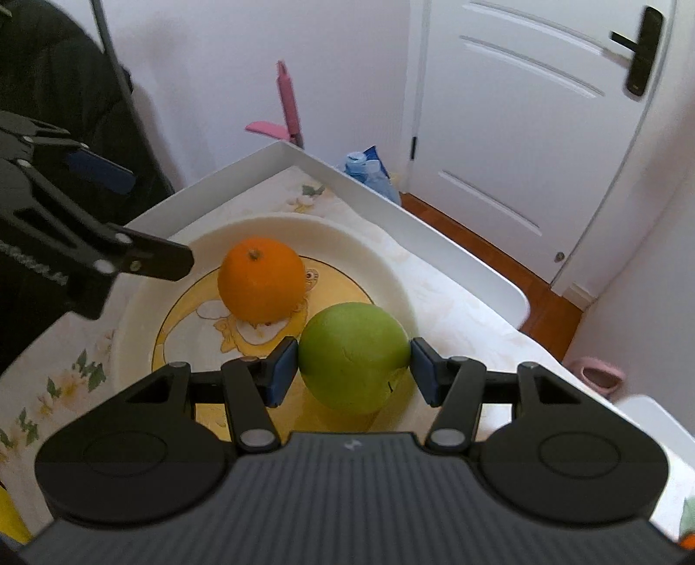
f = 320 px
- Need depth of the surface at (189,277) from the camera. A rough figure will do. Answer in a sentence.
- The surface at (189,277) lies at roughly 9 inches from the camera.
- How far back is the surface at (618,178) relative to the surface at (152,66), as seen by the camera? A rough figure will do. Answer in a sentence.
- Subtracting the depth of the surface at (152,66) from that of the surface at (618,178) gives 9 inches.
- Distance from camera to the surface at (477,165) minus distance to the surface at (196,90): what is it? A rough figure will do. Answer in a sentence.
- The additional distance from the camera to the surface at (477,165), beyond the surface at (196,90), is 20 inches.
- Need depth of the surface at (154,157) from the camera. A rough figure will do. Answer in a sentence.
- The range from the camera to the surface at (154,157) is 17 inches.
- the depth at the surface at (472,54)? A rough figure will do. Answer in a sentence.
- Seen from the camera, the surface at (472,54) lies at a depth of 33 inches.
